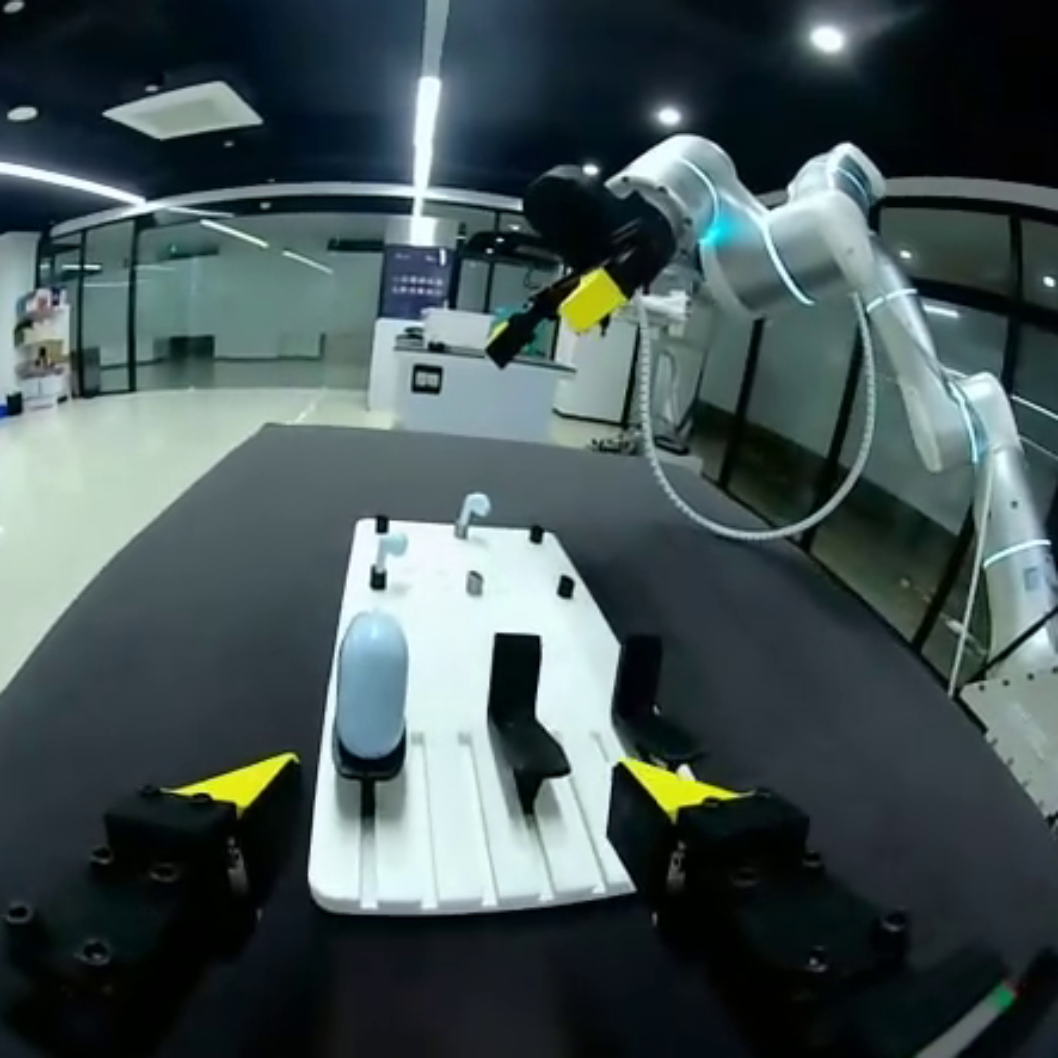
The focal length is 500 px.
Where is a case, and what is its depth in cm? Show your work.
Pixel: (373, 686)
Edge pixels: (334, 694), (403, 697)
Apparent size = sqrt((403 - 334)^2 + (697 - 694)^2) = 69 px
True size: about 2.3 cm
Distance = focal length * true size / apparent size = 500 * 2.3 / 69 = 16.7 cm
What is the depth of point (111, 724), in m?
0.18
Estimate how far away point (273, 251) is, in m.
3.93
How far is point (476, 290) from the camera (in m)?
4.42
